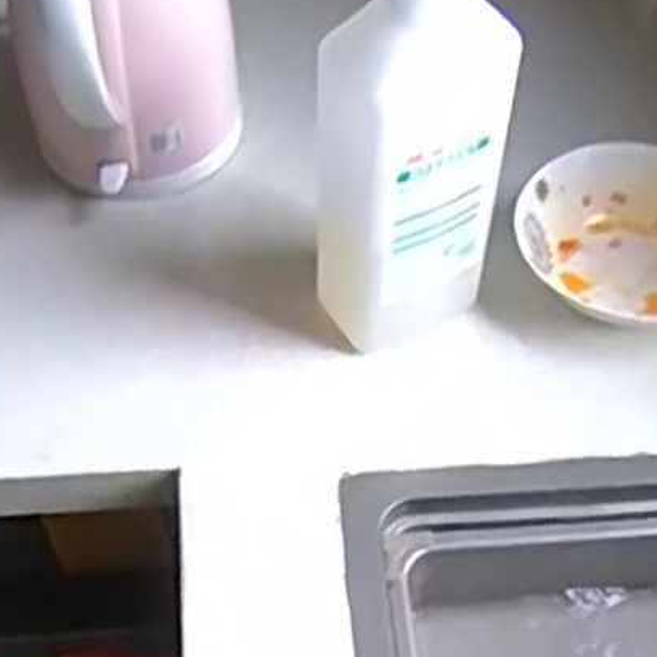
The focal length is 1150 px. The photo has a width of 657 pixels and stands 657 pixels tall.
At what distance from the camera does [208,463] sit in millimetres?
658

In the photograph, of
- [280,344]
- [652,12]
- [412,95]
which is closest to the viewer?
[412,95]

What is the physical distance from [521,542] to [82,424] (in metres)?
0.27

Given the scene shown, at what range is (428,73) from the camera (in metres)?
0.58

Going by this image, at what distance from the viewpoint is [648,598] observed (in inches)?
27.36

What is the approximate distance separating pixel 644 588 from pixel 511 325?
0.589 ft

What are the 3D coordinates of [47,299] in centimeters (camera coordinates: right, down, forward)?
(-18.3, -1.8, 74.8)

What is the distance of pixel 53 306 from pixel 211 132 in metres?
0.17

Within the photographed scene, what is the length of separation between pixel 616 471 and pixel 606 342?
0.291 feet

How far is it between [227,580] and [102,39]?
322 millimetres

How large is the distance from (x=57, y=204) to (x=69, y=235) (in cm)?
3.1

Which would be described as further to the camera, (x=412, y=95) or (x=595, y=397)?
(x=595, y=397)

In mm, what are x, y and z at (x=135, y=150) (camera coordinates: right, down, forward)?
(-127, -115, 765)

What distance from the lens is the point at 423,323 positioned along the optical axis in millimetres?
714

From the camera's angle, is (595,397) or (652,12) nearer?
(595,397)

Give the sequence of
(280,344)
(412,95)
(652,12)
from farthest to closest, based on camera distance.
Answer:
(652,12)
(280,344)
(412,95)

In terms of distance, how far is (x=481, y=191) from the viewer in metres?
0.65

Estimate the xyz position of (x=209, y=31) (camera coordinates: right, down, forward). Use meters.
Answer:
(-0.079, -0.191, 0.776)

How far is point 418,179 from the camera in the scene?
61.3 cm

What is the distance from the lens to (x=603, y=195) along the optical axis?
77.1 centimetres

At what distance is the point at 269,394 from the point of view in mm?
677

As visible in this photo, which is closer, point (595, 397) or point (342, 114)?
point (342, 114)

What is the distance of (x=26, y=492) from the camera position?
671 millimetres
